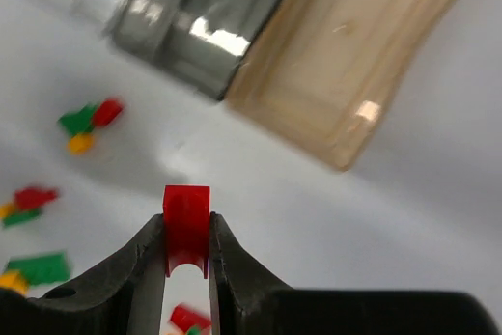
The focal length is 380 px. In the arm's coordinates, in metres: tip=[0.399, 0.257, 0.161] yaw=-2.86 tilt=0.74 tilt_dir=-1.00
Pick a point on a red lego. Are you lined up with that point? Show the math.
Red lego: pixel (186, 219)
Spot straight below the gripper: (187, 223)
Gap right in the image ≈ 0.005 m
Gap up in the image ≈ 0.006 m
Image right, in the arm's axes = (cos(yaw), sin(yaw)) = (cos(-2.86), sin(-2.86)) = (-0.961, -0.278)
Image up, in the arm's axes = (-sin(yaw), cos(yaw)) = (0.278, -0.961)
Move = gap right * image right + gap up * image up = 0.005 * (-0.961, -0.278) + 0.006 * (0.278, -0.961) = (-0.003, -0.007) m
Target = tip + move = (0.399, 0.257) + (-0.003, -0.007) = (0.396, 0.250) m
Length of the move = sqrt((-0.003)^2 + (-0.007)^2) = 0.008 m
Lined up (within 0.02 m)? 0.008 < 0.02, so yes
